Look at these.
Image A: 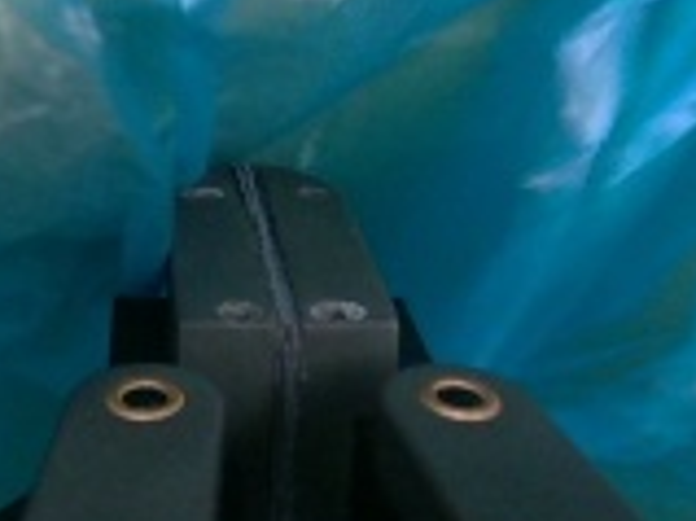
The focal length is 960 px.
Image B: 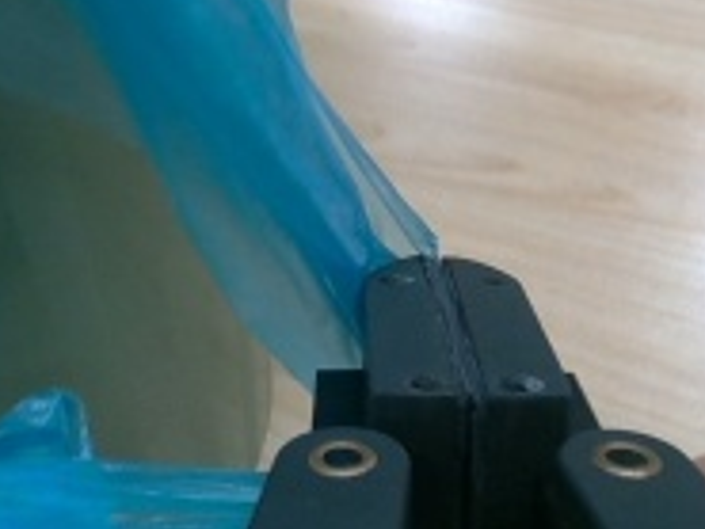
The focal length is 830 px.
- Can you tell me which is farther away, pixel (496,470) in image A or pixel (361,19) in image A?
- pixel (361,19) in image A
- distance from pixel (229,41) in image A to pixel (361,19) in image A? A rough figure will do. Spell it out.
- twenty-one millimetres
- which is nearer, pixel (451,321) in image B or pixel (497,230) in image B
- pixel (451,321) in image B
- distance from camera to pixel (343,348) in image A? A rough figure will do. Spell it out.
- eighty-three millimetres
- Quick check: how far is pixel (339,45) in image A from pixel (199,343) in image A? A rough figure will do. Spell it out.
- seventy-nine millimetres
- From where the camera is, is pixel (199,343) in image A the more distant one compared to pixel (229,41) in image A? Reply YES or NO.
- NO
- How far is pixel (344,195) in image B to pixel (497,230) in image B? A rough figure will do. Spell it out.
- one hundred forty-seven millimetres
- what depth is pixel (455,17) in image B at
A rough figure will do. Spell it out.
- three hundred fifty-nine millimetres
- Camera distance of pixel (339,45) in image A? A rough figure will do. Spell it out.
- one hundred forty-eight millimetres
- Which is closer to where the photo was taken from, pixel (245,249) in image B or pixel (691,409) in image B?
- pixel (245,249) in image B
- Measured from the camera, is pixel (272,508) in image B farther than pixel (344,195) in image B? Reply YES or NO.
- NO
